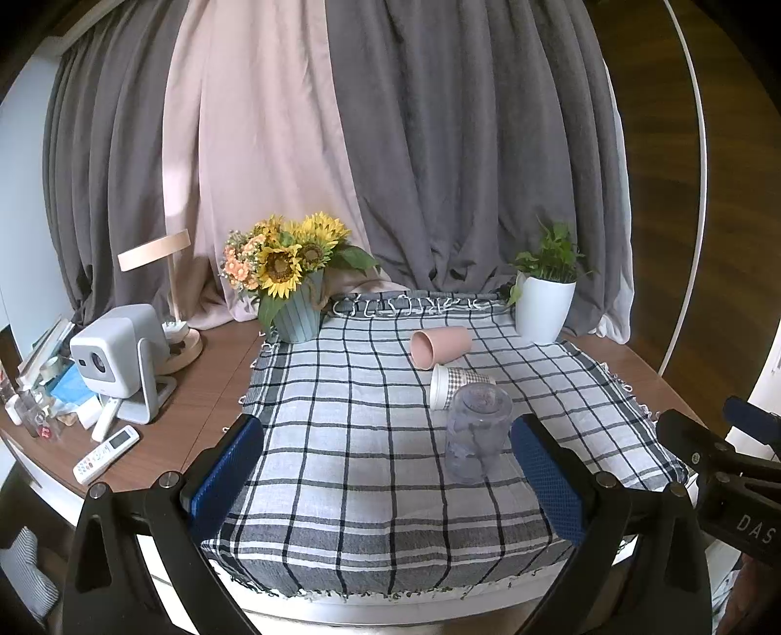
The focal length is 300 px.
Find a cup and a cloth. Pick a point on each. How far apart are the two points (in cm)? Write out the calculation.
Cup: at (440, 345), depth ≈ 52.9 cm
Cloth: at (351, 501), depth ≈ 31.5 cm
Offset across the image ≈ 22.5 cm
Depth offset = 52.9 - 31.5 = 21.4 cm
Straight-line distance = √(offset across the image² + depth offset²) = √(22.5² + 21.4²) = 31.1 cm
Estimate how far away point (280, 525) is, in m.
0.277
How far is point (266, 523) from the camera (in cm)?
27.7
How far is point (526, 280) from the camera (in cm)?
57.8
